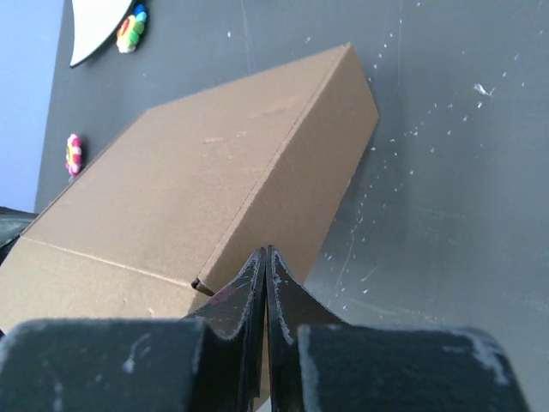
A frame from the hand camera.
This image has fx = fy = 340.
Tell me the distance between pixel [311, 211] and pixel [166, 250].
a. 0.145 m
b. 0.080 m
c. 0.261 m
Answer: b
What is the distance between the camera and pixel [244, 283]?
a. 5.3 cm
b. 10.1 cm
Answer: b
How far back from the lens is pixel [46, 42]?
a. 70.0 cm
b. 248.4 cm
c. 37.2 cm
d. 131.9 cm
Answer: a
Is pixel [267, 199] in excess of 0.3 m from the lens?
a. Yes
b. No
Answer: b
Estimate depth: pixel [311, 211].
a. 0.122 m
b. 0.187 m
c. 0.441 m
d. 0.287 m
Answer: b
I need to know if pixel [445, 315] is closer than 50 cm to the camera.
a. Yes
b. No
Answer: a
